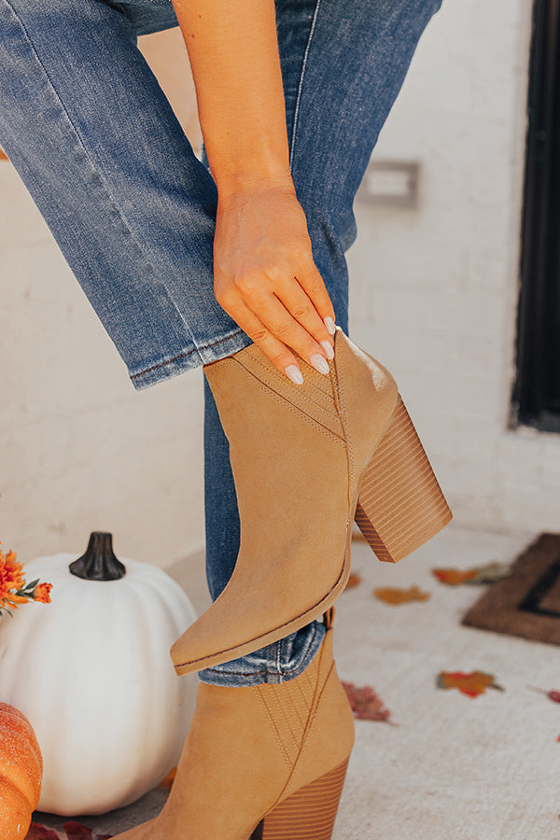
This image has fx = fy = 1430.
the boot heel located at (x=399, y=493) observed depth: 94 cm.
camera depth of the spot at pixel (x=57, y=607): 108 cm.
the spot at pixel (x=384, y=9) camera depth: 98 cm.
